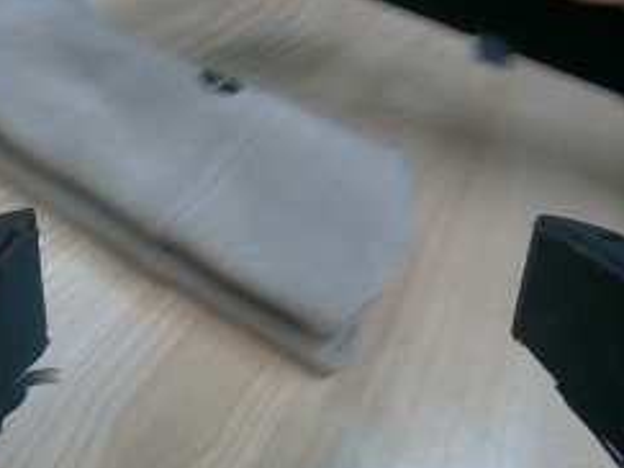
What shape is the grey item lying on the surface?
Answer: It is a long, flat, roughly rectangular shape.
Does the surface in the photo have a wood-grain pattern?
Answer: Yes, the surface has a light wood-grain pattern.
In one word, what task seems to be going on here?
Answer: Folding
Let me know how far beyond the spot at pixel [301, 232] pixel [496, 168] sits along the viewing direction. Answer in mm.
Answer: 96 millimetres.
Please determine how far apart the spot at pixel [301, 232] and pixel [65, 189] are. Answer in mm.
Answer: 77 millimetres.
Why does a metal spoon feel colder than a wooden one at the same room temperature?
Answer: Metal conducts heat away from your hand faster than wood does.
